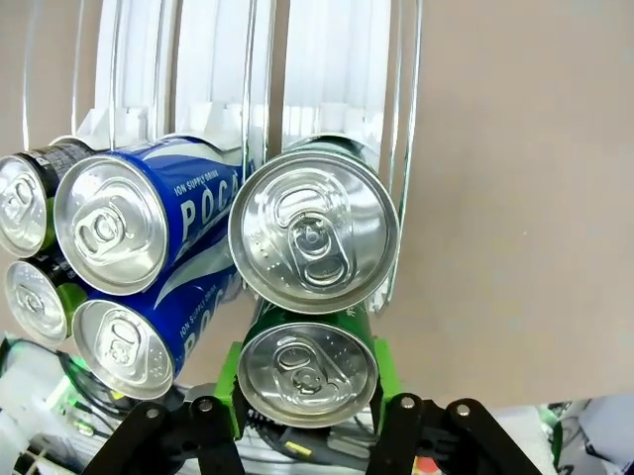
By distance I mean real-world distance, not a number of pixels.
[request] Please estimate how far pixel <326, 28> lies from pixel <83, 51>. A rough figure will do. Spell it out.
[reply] One hundred ninety-three millimetres.
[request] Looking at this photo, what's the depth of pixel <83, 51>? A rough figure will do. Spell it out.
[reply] Two hundred thirteen millimetres.
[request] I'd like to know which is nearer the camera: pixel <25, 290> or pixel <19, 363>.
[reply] Pixel <25, 290>.
